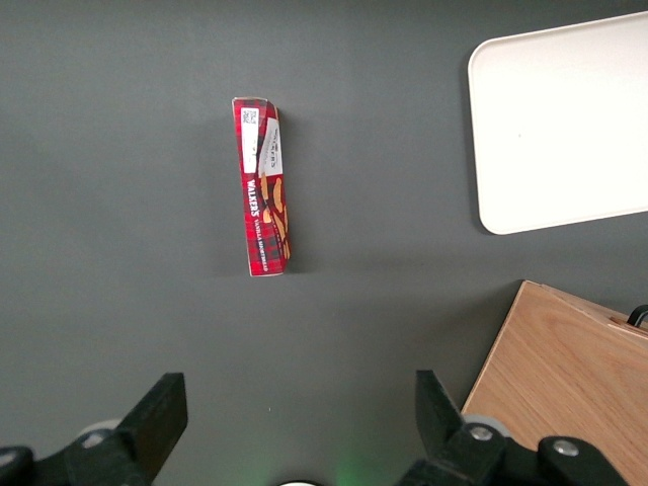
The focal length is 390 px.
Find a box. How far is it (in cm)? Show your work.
Position in the image: (255, 113)
Opposite edges: (254, 98), (270, 274)
Size in the image = √((270 − 254)² + (274 − 98)²) = 177 px
Real size ≈ 20.9 cm
Depth = focal length × real size ÷ size in the image = 390 × 20.9 ÷ 177 = 46.1 cm
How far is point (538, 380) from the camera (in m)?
0.496
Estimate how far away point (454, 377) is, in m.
0.635
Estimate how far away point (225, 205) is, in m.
0.572
